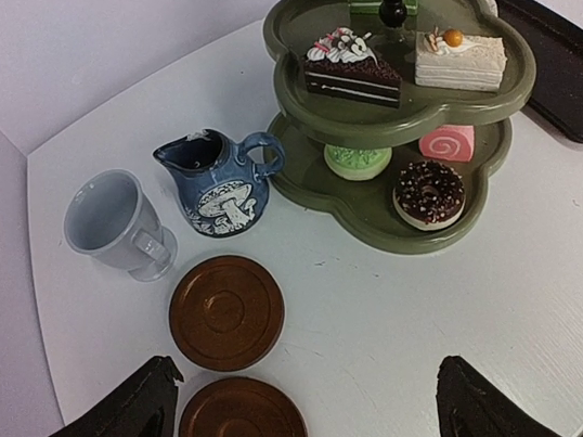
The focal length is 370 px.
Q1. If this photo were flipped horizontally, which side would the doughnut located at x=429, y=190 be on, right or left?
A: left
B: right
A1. A

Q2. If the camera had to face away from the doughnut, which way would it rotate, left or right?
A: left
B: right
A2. A

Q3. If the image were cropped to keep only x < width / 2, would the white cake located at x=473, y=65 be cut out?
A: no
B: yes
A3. B

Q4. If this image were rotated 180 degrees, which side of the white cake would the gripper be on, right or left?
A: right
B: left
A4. A

